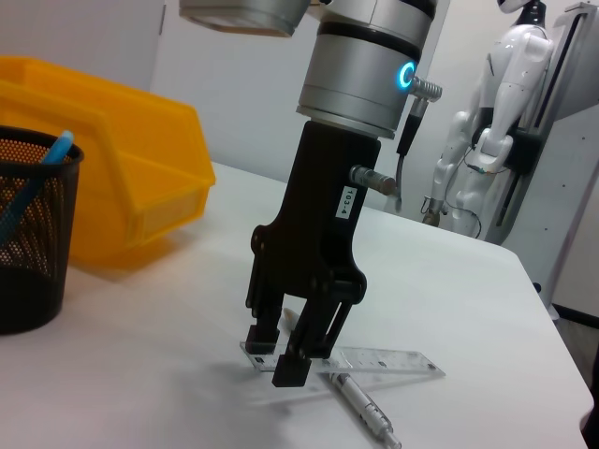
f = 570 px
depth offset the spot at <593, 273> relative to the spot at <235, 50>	1.83 metres
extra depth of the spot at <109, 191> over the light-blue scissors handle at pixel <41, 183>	0.10 metres
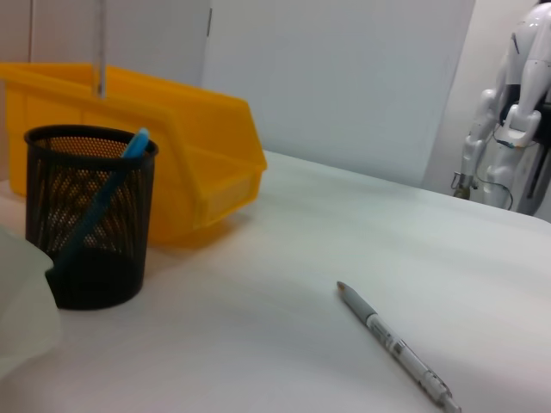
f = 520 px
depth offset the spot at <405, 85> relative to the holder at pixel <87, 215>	0.50 metres
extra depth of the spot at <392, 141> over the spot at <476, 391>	0.52 metres
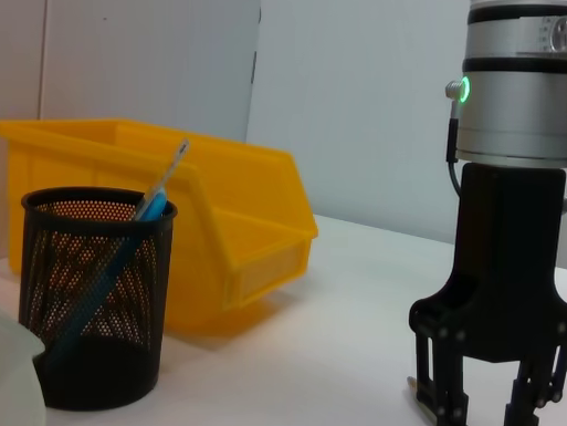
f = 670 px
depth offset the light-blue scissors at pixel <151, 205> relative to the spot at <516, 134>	0.07 metres
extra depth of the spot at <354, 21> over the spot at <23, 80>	0.33 metres
